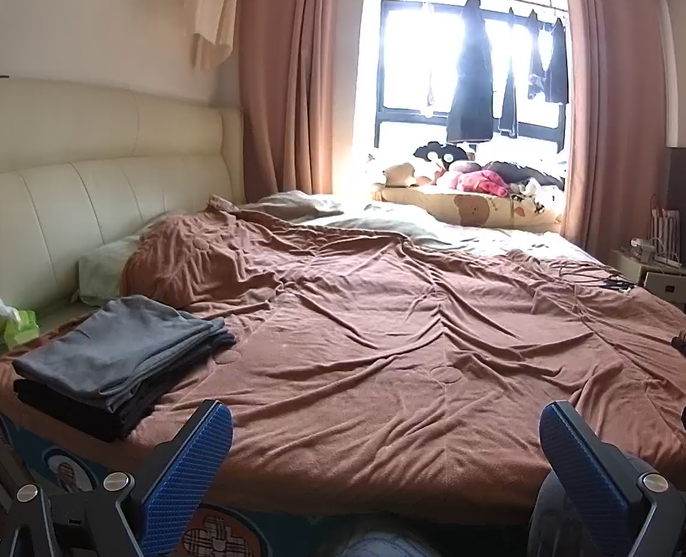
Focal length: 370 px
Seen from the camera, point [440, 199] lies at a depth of 1.99 metres.
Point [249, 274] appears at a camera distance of 1.01 metres.
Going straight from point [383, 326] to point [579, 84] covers 1.83 metres.
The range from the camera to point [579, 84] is 1.52 metres.
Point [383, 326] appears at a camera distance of 0.80 metres.
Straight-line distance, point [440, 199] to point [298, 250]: 1.06 metres.
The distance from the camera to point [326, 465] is 0.39 metres.
